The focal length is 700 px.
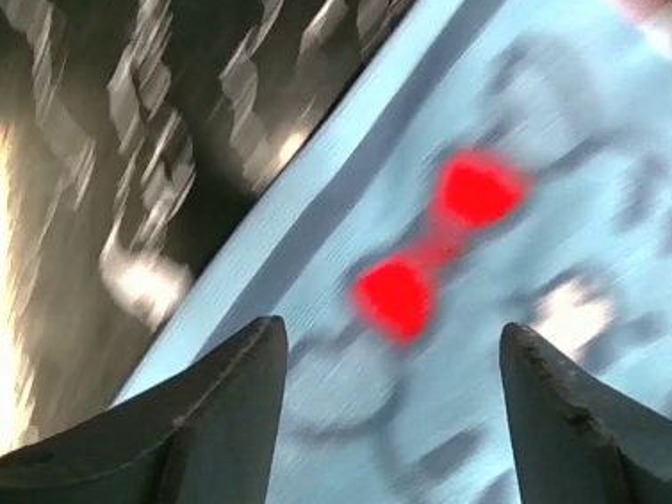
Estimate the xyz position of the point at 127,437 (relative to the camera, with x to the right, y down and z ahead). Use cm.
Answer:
(-2.4, 2.2, 8.4)

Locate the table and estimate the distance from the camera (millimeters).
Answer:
(61,88), 209 millimeters

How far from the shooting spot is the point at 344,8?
0.22 m

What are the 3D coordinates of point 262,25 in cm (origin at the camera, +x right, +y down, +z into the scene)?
(-2.2, -7.0, 21.9)

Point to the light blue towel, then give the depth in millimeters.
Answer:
[542, 248], 224 millimeters

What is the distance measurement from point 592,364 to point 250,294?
0.11m

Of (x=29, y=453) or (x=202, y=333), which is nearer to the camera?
(x=29, y=453)

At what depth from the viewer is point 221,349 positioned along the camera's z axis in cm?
12.4

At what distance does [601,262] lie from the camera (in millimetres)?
220

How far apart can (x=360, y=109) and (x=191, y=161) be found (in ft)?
0.19

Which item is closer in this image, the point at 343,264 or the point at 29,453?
the point at 29,453

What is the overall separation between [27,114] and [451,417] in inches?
6.17

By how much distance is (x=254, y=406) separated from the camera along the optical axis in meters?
0.12

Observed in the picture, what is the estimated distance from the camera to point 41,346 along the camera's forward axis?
0.728 feet

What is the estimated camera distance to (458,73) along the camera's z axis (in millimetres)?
229

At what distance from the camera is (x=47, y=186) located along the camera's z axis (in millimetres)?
213

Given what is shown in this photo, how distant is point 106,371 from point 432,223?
0.12 m

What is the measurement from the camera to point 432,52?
23.0 cm

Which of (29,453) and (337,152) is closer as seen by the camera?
(29,453)
